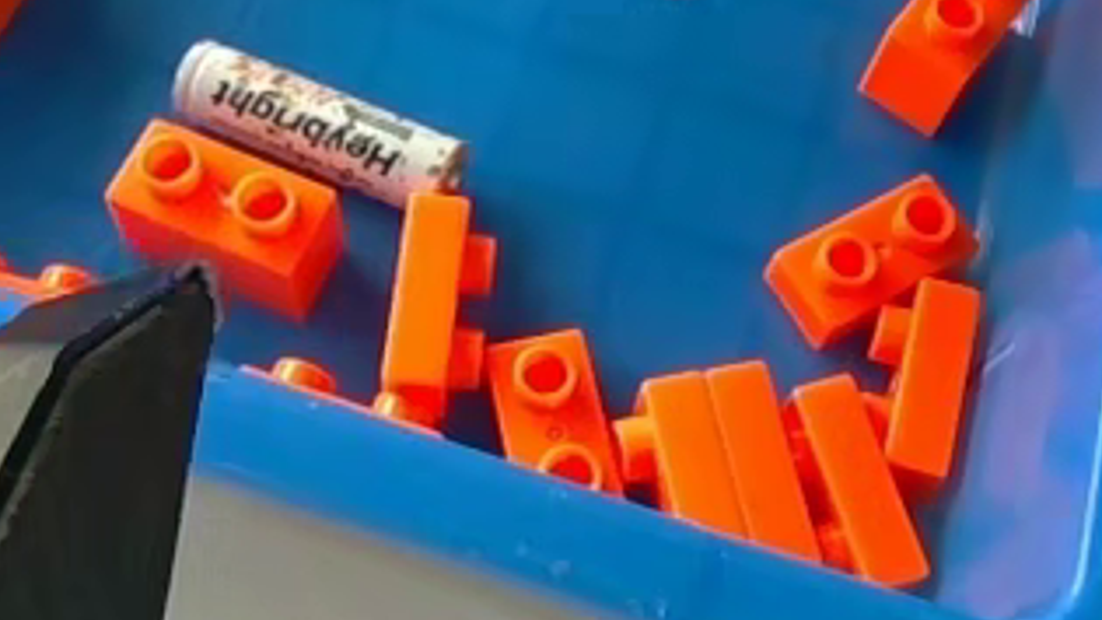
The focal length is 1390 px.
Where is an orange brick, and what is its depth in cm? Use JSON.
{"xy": [190, 201], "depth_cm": 19.5}
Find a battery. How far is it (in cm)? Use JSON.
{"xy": [236, 96], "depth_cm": 21.1}
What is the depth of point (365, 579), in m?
0.20
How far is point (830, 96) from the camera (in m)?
0.24
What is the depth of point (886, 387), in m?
0.21
